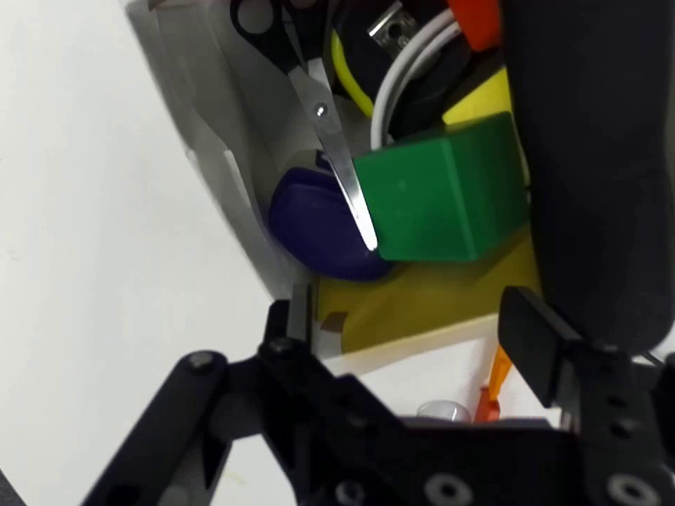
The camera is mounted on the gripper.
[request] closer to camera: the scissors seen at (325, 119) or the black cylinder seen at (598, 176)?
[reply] the black cylinder
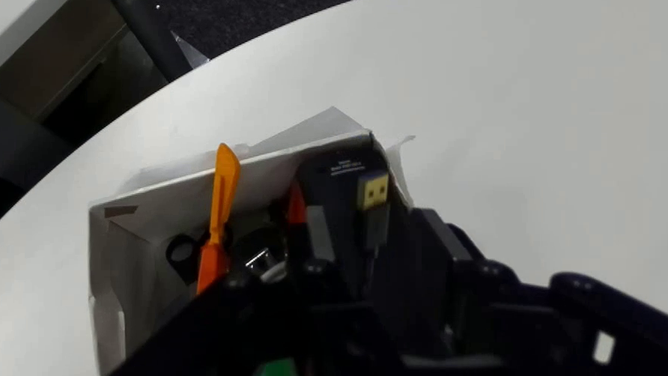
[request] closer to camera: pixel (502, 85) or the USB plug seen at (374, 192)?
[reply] the USB plug seen at (374, 192)
